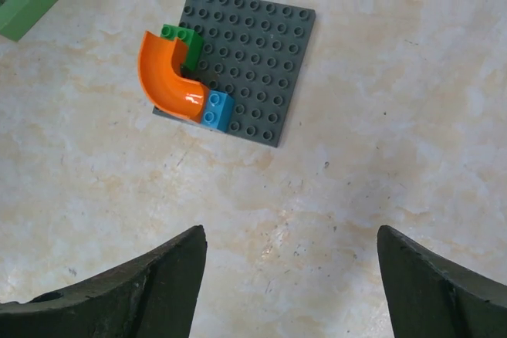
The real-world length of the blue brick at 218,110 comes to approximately 3.3 cm.
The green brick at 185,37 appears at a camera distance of 29.2 cm.
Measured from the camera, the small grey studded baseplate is 30.4 cm away.
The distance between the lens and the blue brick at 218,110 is 28.6 cm.
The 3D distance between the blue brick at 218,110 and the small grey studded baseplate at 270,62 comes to 6.6 cm.
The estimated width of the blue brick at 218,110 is 2.2 cm.
